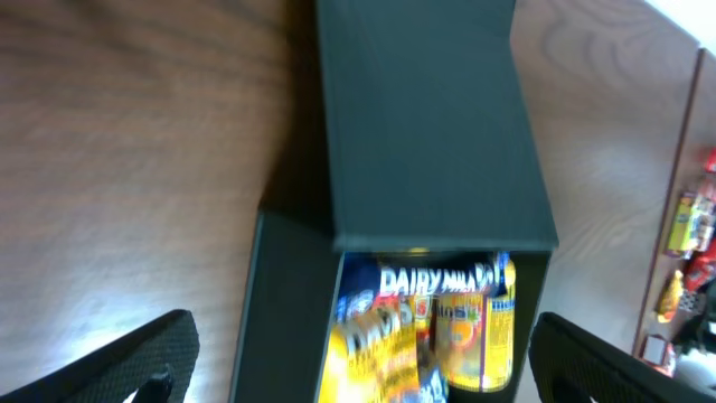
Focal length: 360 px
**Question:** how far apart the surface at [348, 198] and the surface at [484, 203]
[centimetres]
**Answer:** 10 cm

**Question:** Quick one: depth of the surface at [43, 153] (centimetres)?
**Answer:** 14 cm

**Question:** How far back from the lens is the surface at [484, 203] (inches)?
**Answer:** 8 in

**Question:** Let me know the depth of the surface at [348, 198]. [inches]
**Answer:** 6 in

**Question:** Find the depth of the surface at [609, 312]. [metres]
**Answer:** 0.63 m

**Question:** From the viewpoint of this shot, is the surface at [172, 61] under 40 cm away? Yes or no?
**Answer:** yes

